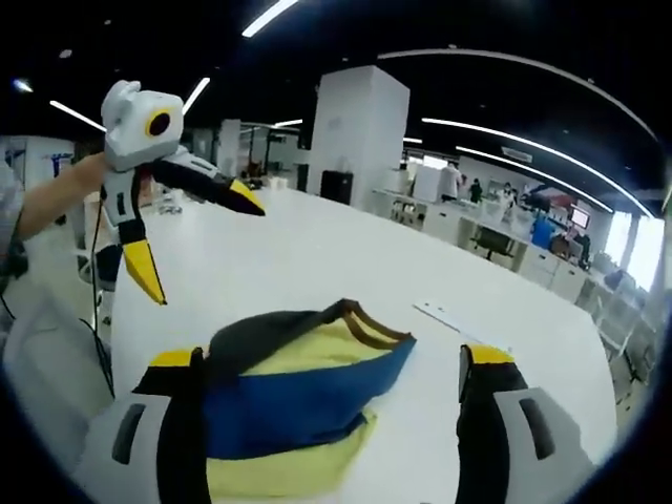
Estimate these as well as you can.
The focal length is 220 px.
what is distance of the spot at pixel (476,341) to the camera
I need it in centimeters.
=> 35.6 cm or so.
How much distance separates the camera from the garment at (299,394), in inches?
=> Somewhere near 8.8 in.
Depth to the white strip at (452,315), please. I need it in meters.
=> Around 0.437 m.
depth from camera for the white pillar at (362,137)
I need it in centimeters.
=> Estimated at 258.9 cm.
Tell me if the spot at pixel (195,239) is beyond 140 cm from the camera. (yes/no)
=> No
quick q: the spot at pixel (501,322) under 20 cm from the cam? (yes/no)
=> No
